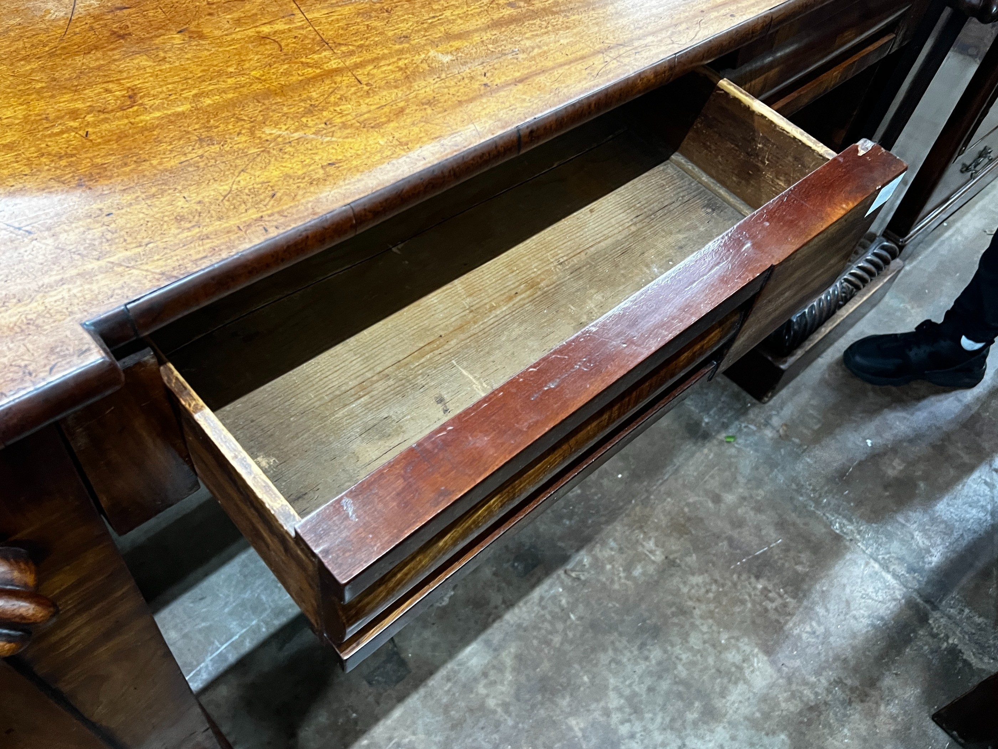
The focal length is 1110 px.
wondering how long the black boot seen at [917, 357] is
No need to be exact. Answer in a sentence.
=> It measures roughly 0.3 metres.
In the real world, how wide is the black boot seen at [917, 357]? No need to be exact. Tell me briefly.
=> 0.1 metres, roughly.
